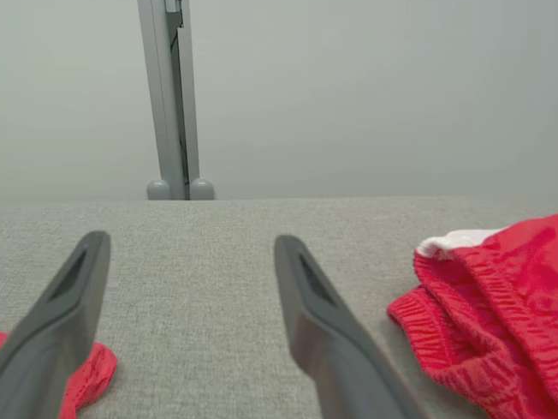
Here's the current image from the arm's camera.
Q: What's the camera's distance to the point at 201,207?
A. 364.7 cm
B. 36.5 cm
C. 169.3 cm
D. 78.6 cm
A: B.
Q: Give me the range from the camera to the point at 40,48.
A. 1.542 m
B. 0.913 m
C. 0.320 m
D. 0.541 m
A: D.
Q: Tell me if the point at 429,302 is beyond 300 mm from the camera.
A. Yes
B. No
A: B.
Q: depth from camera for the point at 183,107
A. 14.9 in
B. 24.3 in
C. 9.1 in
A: B.
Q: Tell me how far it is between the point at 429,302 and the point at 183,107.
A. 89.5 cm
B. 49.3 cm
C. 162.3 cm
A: B.
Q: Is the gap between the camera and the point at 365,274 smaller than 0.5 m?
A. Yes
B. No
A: A.
